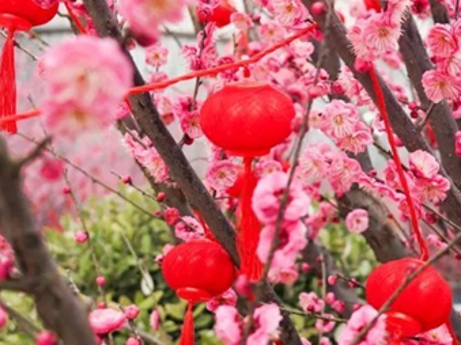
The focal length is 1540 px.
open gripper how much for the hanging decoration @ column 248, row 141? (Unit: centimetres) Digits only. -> 4.6
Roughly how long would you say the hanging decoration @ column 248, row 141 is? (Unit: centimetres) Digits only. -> 11.3
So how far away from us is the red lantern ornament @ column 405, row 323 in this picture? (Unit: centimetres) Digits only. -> 90.2
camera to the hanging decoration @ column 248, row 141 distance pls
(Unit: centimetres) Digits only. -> 88.8
